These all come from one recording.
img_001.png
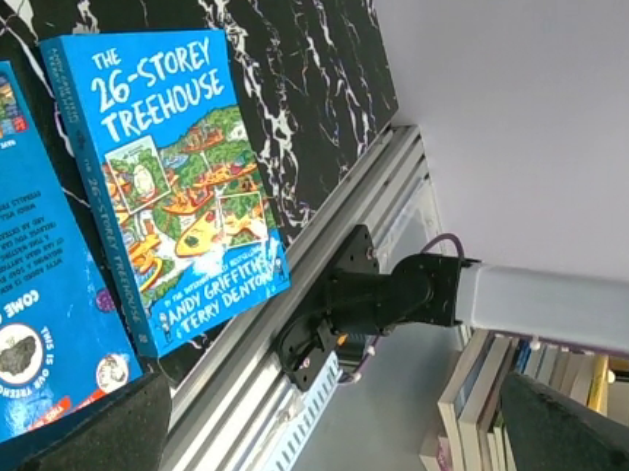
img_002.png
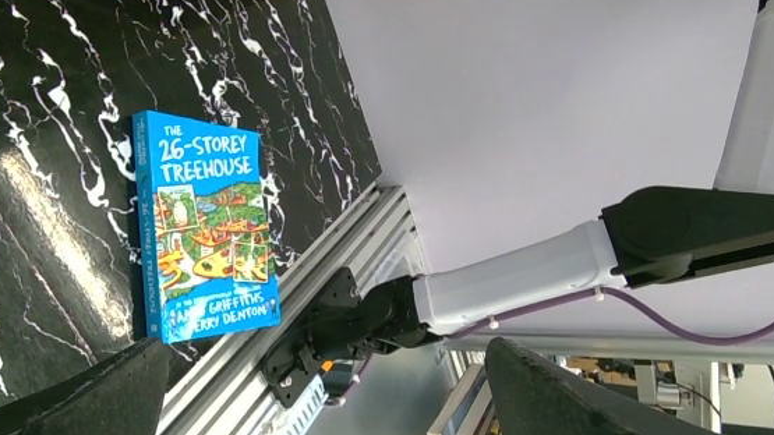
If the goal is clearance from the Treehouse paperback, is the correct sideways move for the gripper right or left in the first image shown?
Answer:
Right.
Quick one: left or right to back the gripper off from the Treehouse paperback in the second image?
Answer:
Right.
